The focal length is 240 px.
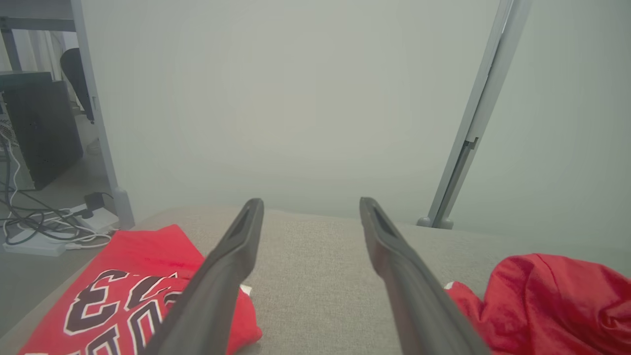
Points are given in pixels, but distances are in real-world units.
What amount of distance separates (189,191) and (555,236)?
1.19 metres

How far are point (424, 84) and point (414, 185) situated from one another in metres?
0.28

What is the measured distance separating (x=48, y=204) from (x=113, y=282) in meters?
1.30

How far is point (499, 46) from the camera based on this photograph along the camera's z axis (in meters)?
0.57

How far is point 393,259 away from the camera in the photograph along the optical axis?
0.07 m

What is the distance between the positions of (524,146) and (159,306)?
2.867ft

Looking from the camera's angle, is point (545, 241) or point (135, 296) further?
point (545, 241)

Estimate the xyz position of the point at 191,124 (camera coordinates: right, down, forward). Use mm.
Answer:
(-329, -171, 644)

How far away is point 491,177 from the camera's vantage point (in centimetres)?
70.2

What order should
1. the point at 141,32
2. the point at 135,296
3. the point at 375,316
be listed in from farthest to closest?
the point at 141,32, the point at 375,316, the point at 135,296

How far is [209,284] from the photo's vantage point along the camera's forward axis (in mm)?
65

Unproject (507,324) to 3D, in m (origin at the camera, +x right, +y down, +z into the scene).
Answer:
(0.181, 0.128, 0.219)

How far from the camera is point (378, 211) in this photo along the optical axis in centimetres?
9.3

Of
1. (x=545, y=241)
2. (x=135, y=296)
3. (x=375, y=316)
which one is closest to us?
(x=135, y=296)

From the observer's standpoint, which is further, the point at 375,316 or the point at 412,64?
the point at 412,64

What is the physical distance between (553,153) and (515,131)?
0.14m

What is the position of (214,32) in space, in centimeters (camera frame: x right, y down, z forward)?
(-23.1, -36.2, 55.2)

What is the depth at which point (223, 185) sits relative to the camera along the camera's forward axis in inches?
28.39

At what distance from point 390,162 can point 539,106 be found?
0.41m

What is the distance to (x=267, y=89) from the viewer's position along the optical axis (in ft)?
2.00

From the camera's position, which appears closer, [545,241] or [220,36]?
[545,241]

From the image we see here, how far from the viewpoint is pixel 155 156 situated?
0.68 m

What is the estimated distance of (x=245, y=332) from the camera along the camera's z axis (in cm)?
20.2
